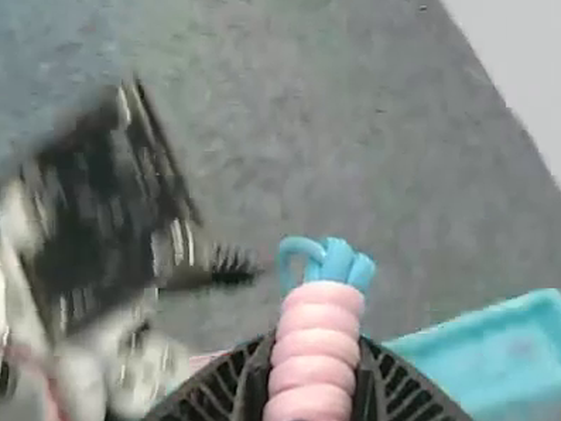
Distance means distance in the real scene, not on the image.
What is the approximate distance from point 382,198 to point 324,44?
15.2cm

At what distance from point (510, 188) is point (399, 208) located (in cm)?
10.3

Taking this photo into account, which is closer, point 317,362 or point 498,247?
point 317,362

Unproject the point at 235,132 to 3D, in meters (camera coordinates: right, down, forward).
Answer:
(-0.031, -0.055, 0.463)

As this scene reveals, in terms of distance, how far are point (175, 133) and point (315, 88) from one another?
121mm

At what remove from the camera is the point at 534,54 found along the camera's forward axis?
51.1 centimetres

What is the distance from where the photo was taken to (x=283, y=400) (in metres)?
0.115

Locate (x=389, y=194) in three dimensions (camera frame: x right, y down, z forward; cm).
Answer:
(8.0, -1.2, 46.5)

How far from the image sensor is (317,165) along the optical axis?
0.465 meters

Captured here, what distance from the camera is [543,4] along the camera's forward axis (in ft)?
1.631

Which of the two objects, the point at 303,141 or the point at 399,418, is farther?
the point at 303,141

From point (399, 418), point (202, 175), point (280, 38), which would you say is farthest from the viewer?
point (280, 38)

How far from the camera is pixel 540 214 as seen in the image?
485 millimetres

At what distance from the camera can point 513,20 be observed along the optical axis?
0.521m

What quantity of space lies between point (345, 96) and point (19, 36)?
232 millimetres

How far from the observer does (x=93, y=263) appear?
0.824 feet

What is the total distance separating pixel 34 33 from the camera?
1.534 feet
